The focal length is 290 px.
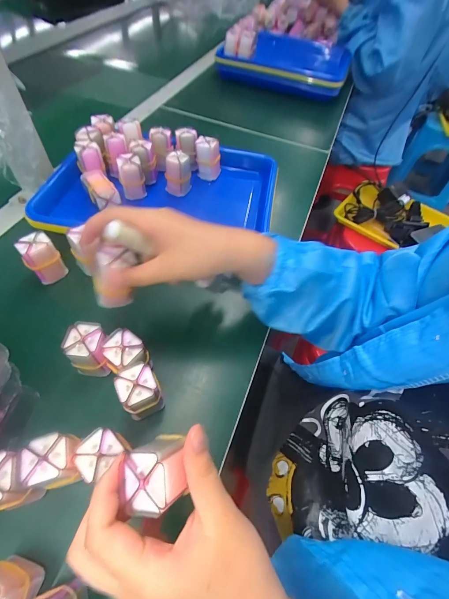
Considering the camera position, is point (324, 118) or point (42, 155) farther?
point (324, 118)

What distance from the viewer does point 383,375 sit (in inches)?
8.98

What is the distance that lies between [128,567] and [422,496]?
182 millimetres

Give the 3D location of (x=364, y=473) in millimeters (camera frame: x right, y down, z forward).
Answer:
(111, 138, 228)

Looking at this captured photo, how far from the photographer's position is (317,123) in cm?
97.3

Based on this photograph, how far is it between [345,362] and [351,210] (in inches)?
28.83

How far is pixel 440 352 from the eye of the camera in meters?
0.20

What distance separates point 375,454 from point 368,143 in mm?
1112

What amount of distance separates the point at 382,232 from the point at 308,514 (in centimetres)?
79.3

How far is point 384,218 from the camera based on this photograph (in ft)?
2.84

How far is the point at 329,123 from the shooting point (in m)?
1.00

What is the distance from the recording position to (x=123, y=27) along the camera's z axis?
74.62 inches

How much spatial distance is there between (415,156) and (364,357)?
63.95 inches

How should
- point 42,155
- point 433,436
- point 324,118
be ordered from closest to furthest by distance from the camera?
1. point 433,436
2. point 42,155
3. point 324,118

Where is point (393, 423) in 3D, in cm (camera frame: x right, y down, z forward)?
(12.2, 8.9, 20.7)

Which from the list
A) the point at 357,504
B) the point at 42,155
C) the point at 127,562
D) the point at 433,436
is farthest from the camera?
the point at 42,155

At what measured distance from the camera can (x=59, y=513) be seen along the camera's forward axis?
281 mm

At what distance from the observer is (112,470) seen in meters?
0.18

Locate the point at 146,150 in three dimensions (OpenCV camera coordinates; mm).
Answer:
(-115, -218, 421)

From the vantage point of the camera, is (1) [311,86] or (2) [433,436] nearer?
(2) [433,436]

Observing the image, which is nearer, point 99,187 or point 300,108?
point 99,187

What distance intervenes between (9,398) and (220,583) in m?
0.22

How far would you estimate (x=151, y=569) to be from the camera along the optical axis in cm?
15.4
